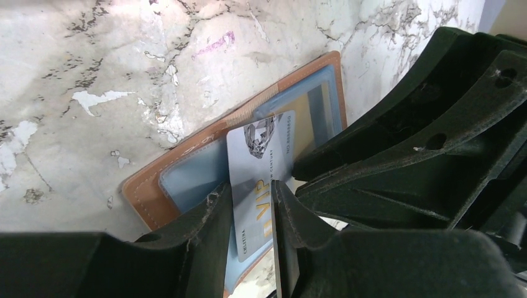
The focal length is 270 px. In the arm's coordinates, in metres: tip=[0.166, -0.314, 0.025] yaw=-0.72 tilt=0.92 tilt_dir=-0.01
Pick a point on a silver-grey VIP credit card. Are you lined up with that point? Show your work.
Silver-grey VIP credit card: pixel (261, 156)
Spot straight below the gripper: (241, 181)
Gap right in the picture ≈ 0.015 m
Gap up in the picture ≈ 0.012 m
Picture right, in the arm's axes = (cos(yaw), sin(yaw)) = (cos(-0.72), sin(-0.72)) = (0.752, -0.659)
Picture up, in the arm's axes = (-sin(yaw), cos(yaw)) = (0.659, 0.752)
Move = gap right * picture right + gap up * picture up = 0.015 * (0.752, -0.659) + 0.012 * (0.659, 0.752) = (0.019, -0.001) m
New position = tip + move = (0.166, -0.314) + (0.019, -0.001) = (0.185, -0.315) m
Distance to move = sqrt(0.019^2 + (-0.001)^2) = 0.019 m
Lined up (within 0.02 m)? 0.019 < 0.02, so yes
